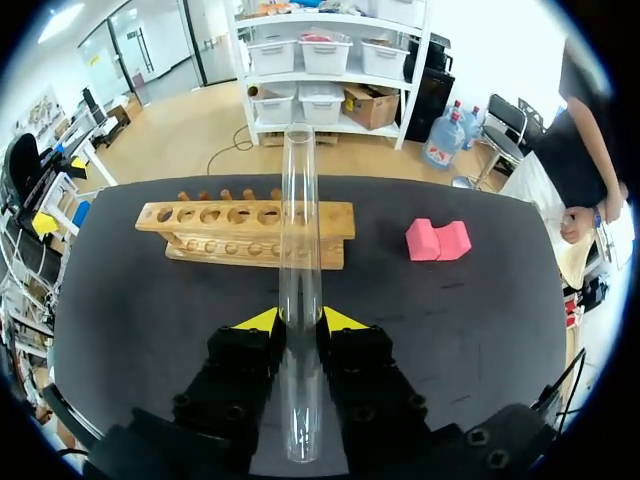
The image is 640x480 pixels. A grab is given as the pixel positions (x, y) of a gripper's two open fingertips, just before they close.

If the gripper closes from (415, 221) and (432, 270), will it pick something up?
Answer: Yes

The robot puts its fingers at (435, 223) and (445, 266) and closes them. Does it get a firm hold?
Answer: Yes

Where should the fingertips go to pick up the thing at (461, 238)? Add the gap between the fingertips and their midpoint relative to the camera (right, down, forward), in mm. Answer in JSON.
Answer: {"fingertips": [[434, 225], [441, 265]], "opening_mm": 62, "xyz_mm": [181, 16, 250]}

